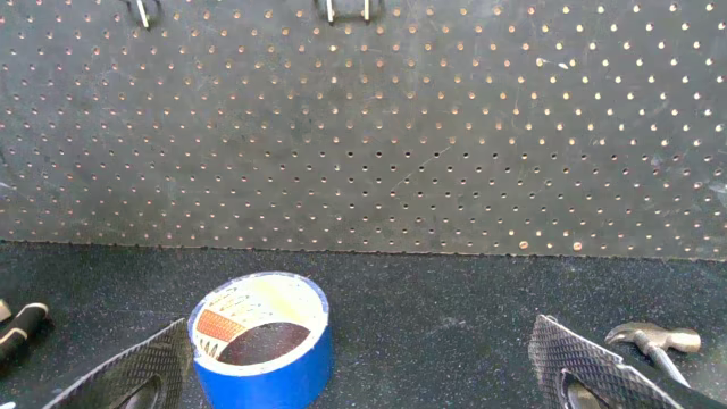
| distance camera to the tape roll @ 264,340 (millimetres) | 288 |
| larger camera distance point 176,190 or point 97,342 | point 176,190 |
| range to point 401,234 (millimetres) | 371 |
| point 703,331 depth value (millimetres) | 286 |
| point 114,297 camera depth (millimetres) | 335 |
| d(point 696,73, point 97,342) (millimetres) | 521 |
